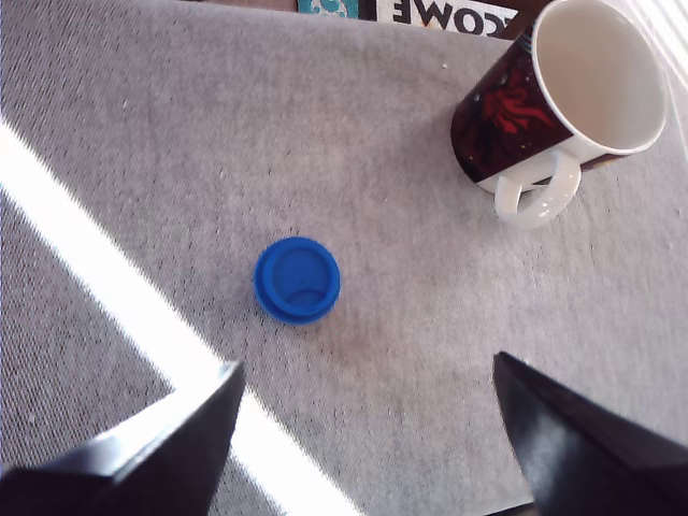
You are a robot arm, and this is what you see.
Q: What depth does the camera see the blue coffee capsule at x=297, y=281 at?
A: 0.202 m
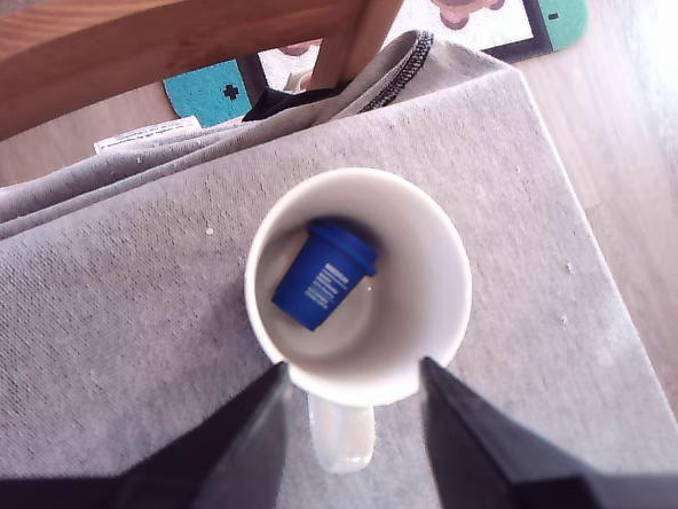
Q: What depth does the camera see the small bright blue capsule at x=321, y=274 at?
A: 0.220 m
